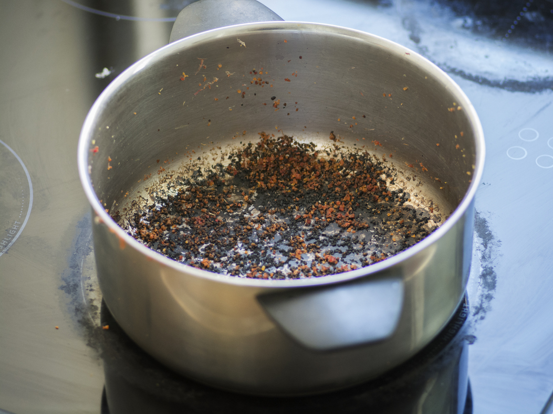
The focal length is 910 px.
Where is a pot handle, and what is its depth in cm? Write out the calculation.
Location: (337, 313)
Edges: (271, 317), (401, 308)
Apparent size = sqrt((401 - 271)^2 + (317 - 308)^2) = 130 px
Actual size: about 5.7 cm
Distance from the camera = focal length * actual size / apparent size = 910 * 5.7 / 130 = 39.9 cm
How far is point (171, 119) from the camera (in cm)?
57.2
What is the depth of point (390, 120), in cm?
58.0
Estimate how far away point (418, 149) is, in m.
0.569
